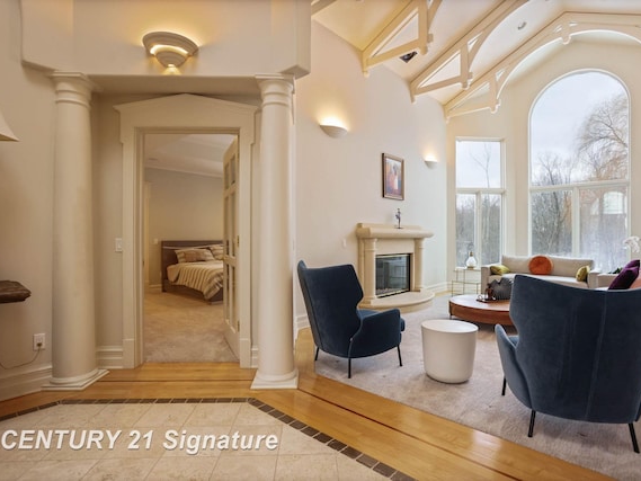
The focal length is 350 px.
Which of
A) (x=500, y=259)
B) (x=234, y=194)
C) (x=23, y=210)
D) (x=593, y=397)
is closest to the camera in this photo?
(x=593, y=397)

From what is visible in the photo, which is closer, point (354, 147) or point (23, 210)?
point (23, 210)

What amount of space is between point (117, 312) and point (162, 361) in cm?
62

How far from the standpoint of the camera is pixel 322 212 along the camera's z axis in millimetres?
4731

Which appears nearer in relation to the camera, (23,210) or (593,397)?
(593,397)

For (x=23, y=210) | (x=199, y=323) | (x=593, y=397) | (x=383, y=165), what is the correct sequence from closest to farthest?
(x=593, y=397)
(x=23, y=210)
(x=199, y=323)
(x=383, y=165)

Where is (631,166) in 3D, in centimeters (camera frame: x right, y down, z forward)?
(526, -126, 584)

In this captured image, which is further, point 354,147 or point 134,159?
point 354,147

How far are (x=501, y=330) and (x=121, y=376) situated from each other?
2924 mm

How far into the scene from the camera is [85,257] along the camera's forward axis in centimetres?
281

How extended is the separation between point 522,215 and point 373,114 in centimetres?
382

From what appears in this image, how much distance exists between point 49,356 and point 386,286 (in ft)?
14.2

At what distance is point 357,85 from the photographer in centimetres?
530

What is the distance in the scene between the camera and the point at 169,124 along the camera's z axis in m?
3.06

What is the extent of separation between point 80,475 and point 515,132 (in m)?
8.07

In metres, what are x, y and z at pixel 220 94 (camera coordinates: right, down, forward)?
(-0.87, -1.27, 3.09)

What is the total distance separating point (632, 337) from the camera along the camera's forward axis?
1736 millimetres

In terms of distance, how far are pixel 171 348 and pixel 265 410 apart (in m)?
1.77

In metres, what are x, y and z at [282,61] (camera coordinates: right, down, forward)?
(-0.29, -1.35, 2.66)

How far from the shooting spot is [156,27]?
2.71 metres

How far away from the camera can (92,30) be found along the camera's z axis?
2.70 meters

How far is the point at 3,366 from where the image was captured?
257 centimetres

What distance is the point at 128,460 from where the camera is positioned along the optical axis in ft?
6.04
